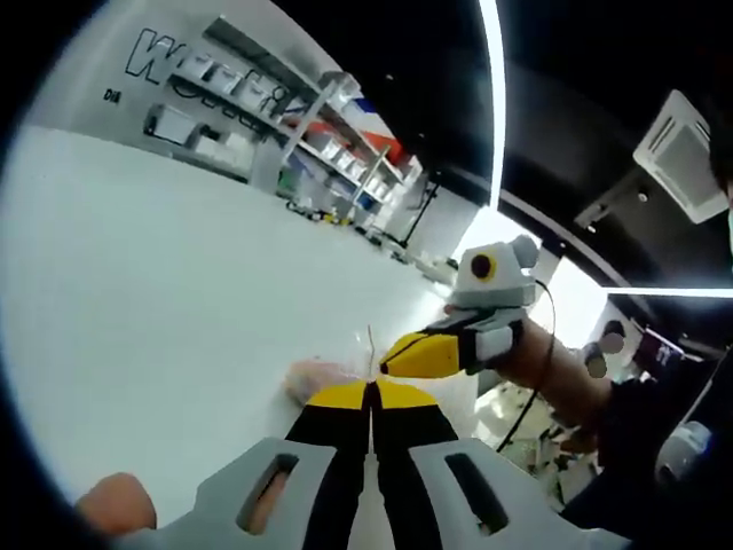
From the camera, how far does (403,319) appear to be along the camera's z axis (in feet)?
1.755

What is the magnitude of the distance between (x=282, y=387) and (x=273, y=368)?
22mm

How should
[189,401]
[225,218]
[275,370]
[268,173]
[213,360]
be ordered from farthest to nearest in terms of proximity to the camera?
[268,173], [225,218], [275,370], [213,360], [189,401]

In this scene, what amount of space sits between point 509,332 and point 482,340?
0.088 feet

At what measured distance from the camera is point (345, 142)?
3151mm

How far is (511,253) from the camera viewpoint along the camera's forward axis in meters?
0.191

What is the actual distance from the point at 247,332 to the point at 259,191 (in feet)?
3.357

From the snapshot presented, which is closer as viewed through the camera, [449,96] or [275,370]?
[275,370]

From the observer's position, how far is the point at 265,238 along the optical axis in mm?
492

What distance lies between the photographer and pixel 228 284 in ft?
0.849

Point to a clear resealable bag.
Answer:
(318, 376)

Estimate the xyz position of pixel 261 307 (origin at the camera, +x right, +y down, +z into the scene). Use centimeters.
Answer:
(-12.9, 3.8, 26.5)

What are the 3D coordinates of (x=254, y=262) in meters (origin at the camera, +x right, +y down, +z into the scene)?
(-0.187, -0.020, 0.359)

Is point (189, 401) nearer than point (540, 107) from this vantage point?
Yes

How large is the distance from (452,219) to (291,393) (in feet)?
18.224

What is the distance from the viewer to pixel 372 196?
398.4 centimetres

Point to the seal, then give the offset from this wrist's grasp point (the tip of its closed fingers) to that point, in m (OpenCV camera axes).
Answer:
[369,342], offset (-0.001, 0.045, 0.218)

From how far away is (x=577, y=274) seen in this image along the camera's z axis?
4082 millimetres

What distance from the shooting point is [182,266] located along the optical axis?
0.224 meters

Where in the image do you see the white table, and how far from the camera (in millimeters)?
(172,264), 212 millimeters
